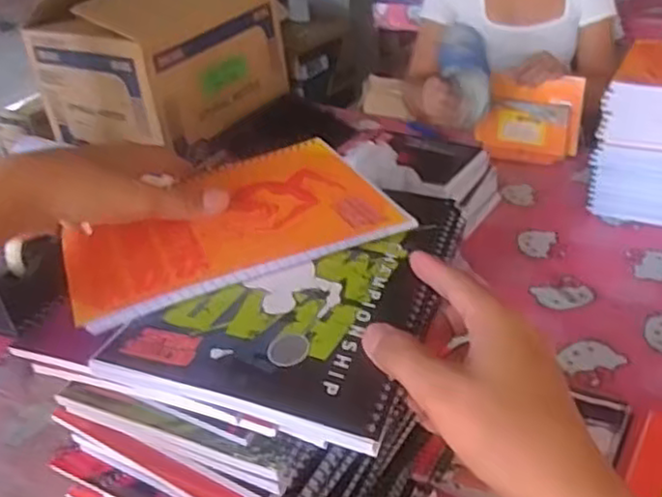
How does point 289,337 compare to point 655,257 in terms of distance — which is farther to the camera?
point 655,257

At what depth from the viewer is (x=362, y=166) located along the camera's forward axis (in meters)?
1.006

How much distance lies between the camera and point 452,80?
1.292 m

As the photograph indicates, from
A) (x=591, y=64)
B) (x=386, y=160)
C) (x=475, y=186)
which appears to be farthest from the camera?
(x=591, y=64)

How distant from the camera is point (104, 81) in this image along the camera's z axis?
1353 millimetres

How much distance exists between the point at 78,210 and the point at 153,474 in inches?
6.03

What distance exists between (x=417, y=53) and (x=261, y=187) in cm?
117.5

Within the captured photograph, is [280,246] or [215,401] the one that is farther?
[280,246]

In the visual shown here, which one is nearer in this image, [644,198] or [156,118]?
[644,198]

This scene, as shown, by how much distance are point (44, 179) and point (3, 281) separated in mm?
737

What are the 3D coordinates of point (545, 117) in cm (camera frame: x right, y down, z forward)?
(41.2, -25.2, 133.3)

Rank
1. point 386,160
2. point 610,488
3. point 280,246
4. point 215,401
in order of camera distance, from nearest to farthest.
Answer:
point 610,488 < point 215,401 < point 280,246 < point 386,160

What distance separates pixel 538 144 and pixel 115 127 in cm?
84.2

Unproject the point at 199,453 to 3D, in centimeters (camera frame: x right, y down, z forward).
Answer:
(-6.9, 10.7, 36.4)

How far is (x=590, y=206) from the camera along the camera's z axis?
3.813ft

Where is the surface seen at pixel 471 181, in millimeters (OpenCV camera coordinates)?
(231, -111, 1143)

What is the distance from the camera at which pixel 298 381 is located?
32.9 cm

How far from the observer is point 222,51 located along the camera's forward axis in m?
1.428

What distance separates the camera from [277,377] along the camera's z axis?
0.331 metres

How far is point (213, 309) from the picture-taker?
372 millimetres

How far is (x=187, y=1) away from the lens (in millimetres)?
1572

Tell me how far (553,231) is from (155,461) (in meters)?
0.905

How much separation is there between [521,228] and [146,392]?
926mm
